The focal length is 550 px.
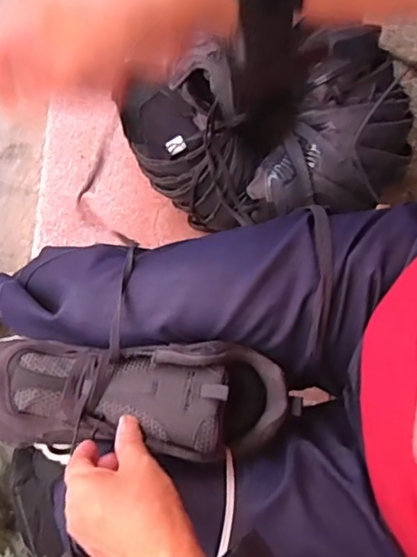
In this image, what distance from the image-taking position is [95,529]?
14.20 inches

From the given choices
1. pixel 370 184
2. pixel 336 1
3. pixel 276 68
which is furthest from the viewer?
pixel 370 184

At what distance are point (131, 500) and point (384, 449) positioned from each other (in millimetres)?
207

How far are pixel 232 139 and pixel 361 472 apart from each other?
492 millimetres

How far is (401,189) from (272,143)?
1.036ft

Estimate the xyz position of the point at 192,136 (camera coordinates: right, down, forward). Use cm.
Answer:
(-2.4, -21.8, 82.8)

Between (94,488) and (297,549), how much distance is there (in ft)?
0.557

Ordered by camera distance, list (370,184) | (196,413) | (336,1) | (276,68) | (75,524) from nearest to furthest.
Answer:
1. (336,1)
2. (75,524)
3. (196,413)
4. (276,68)
5. (370,184)

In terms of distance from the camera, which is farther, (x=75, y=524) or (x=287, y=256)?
(x=287, y=256)

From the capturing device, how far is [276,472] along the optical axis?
0.460 metres

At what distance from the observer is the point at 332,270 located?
474 millimetres

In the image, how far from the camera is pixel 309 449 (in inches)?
18.53

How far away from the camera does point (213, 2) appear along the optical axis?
279 mm

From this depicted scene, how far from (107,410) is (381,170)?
54.8 centimetres

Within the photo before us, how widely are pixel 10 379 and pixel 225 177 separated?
18.28 inches

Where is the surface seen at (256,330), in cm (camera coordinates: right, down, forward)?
(4.2, 4.4, 48.0)

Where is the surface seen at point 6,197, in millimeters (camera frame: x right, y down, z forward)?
(-356, -144, 948)

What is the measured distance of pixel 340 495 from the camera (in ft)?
1.491

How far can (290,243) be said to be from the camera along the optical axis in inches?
18.37

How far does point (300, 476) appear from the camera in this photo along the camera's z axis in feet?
1.512

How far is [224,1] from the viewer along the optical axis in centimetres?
28.0

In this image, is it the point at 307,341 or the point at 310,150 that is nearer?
the point at 307,341

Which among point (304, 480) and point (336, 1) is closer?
point (336, 1)
